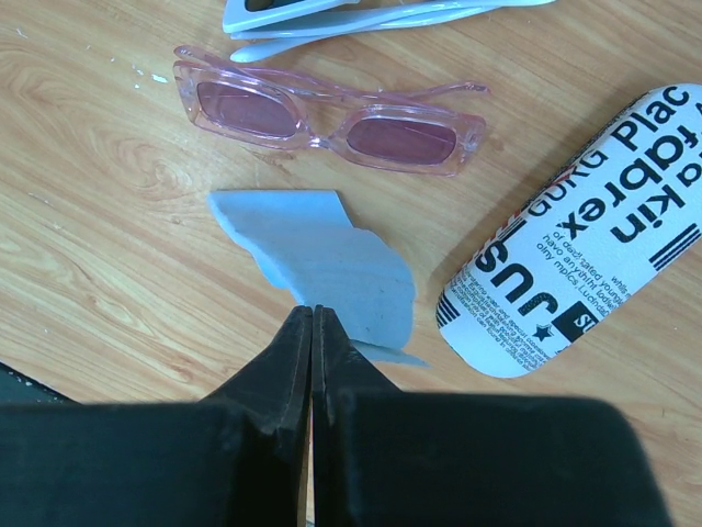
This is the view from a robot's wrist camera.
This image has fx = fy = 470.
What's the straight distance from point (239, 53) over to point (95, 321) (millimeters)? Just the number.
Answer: 184
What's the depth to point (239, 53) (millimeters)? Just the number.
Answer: 207
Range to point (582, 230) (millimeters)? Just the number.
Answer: 216
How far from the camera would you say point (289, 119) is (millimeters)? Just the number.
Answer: 218
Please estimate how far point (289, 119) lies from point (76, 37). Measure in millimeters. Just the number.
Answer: 128
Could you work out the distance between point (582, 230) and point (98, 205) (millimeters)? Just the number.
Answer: 252
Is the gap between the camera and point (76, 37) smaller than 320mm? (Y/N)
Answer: Y.
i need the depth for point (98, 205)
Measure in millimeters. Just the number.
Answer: 259
